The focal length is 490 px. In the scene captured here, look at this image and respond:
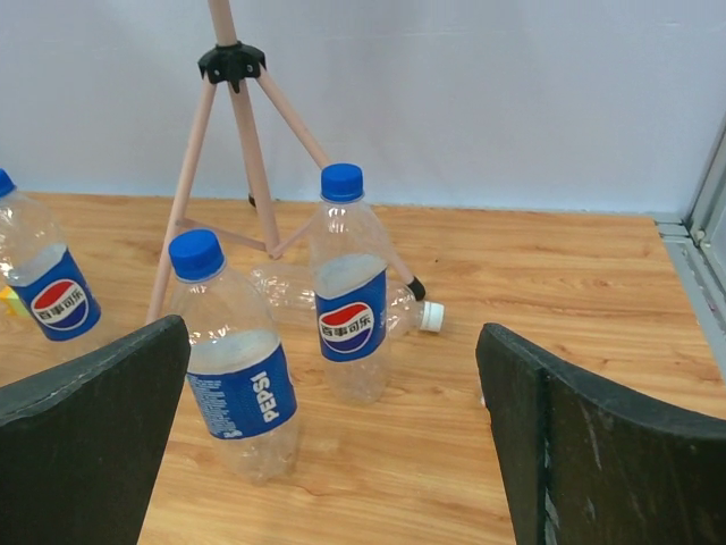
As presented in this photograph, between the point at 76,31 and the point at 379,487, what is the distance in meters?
0.745

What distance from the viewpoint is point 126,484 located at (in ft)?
0.357

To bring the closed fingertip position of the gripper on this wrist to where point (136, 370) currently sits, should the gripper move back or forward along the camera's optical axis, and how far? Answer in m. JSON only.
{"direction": "back", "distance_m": 0.036}

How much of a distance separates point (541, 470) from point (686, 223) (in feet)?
2.429

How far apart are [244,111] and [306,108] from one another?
228 mm

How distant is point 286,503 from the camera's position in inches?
15.65

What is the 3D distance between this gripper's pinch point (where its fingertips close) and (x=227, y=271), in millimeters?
171

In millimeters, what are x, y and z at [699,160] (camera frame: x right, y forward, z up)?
(446, 652, 148)

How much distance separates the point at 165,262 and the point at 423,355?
0.287 meters

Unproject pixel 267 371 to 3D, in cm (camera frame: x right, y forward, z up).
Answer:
(-6.8, 34.5, -7.0)

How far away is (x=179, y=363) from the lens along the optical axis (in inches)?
5.55

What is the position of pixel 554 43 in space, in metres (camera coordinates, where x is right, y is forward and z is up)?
(0.233, 0.595, 0.279)

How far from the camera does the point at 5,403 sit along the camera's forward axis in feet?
0.261

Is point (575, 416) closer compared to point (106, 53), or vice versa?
point (575, 416)

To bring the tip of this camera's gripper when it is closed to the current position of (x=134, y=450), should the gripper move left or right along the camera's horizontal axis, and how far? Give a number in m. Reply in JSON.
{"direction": "left", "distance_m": 0.043}

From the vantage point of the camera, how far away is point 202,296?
0.966 feet

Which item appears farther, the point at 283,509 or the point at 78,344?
the point at 78,344

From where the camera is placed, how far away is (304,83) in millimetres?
682

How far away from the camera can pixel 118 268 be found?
67.1 centimetres

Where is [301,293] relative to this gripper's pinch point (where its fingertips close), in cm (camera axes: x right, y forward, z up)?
(-5.5, 35.6, -0.5)

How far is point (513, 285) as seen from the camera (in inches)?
23.09

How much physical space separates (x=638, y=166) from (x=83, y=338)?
716 mm

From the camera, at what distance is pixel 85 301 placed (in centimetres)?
47.5

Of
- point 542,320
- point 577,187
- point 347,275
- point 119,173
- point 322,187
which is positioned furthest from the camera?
point 119,173

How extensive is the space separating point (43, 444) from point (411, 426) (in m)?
0.394

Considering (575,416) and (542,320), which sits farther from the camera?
(542,320)

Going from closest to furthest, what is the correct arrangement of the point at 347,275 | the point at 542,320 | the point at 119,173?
the point at 347,275 < the point at 542,320 < the point at 119,173
